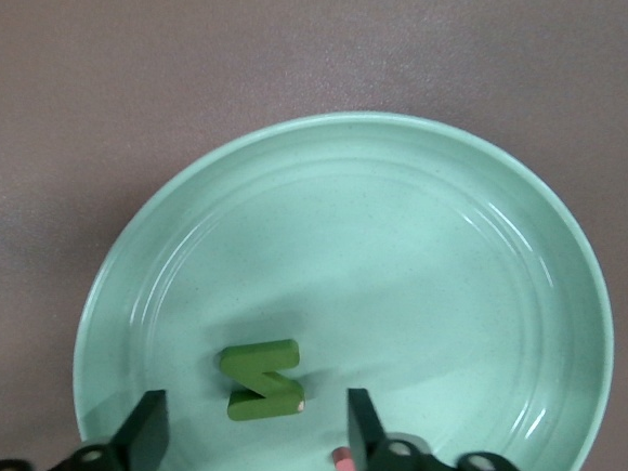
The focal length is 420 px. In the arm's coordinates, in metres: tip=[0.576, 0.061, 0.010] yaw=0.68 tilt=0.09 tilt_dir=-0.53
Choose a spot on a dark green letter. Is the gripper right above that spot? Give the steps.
Dark green letter: at (263, 380)
Going straight down, the gripper lands at: (256, 399)
Gap right in the picture ≈ 0.003 m
Gap up in the picture ≈ 0.008 m
Picture right, in the arm's axes = (cos(yaw), sin(yaw)) = (cos(0.68), sin(0.68)) = (0.778, 0.629)
Picture up, in the arm's axes = (-sin(yaw), cos(yaw)) = (-0.629, 0.778)
Move = gap right × picture right + gap up × picture up = 0.003 × (0.778, 0.629) + 0.008 × (-0.629, 0.778) = (-0.003, 0.008) m
New position = tip + move = (0.576, 0.061) + (-0.003, 0.008) = (0.573, 0.069) m
Length of the move = √((-0.003)² + 0.008²) = 0.009 m
Lined up (within 0.02 m)? 0.009 < 0.02, so yes
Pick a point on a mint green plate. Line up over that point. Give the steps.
Mint green plate: at (540, 263)
Going straight down, the gripper lands at: (256, 399)
Gap right in the picture ≈ 0.109 m
Gap up in the picture ≈ 0.055 m
Picture right, in the arm's axes = (cos(yaw), sin(yaw)) = (cos(0.68), sin(0.68)) = (0.778, 0.629)
Picture up, in the arm's axes = (-sin(yaw), cos(yaw)) = (-0.629, 0.778)
Move = gap right × picture right + gap up × picture up = 0.109 × (0.778, 0.629) + 0.055 × (-0.629, 0.778) = (0.050, 0.111) m
New position = tip + move = (0.576, 0.061) + (0.050, 0.111) = (0.626, 0.172) m
Length of the move = √(0.050² + 0.111²) = 0.122 m
Already lined up (within 0.02 m)? 0.122 ≥ 0.02, so no
